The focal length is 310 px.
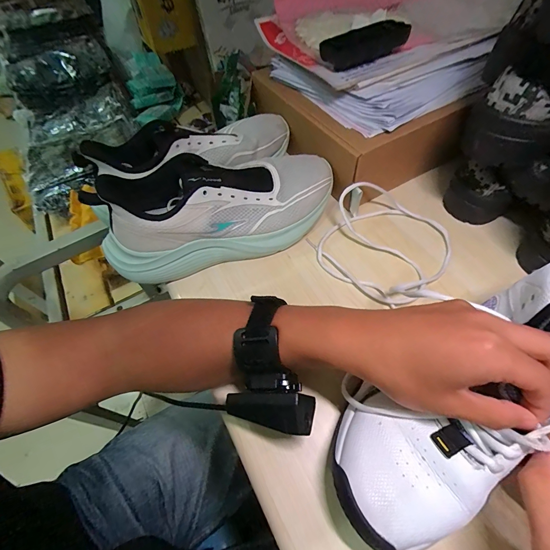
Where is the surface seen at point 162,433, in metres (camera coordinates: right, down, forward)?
(-0.171, 0.242, 0.466)

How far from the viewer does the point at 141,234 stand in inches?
12.50

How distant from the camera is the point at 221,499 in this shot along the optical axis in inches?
17.91

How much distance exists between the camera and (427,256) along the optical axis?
370 millimetres

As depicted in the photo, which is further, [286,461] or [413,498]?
[286,461]

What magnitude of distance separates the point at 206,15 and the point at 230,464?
1.016m

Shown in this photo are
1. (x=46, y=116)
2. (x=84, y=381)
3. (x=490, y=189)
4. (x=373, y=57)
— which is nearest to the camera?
(x=84, y=381)

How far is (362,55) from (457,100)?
0.434 ft

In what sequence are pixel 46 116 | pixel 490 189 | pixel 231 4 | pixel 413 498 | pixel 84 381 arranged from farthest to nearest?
1. pixel 46 116
2. pixel 231 4
3. pixel 490 189
4. pixel 84 381
5. pixel 413 498

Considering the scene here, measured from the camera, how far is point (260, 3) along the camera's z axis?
0.834 meters

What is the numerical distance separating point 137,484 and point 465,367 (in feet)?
1.455

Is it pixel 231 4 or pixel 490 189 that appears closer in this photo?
pixel 490 189

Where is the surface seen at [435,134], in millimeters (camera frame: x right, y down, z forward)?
(201, -176, 384)

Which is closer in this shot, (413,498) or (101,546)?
(413,498)

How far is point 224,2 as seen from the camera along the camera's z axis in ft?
2.585

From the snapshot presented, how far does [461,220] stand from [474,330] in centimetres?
24.9

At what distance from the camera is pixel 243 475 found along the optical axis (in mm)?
469

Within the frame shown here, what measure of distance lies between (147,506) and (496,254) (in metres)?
0.555

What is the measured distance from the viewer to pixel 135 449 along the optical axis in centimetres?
45.1

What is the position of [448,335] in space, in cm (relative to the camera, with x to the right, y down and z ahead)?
(10.6, 3.7, 18.7)

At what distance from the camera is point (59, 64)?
1.201m

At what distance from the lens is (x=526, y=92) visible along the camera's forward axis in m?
0.264

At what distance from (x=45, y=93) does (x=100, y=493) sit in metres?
1.508
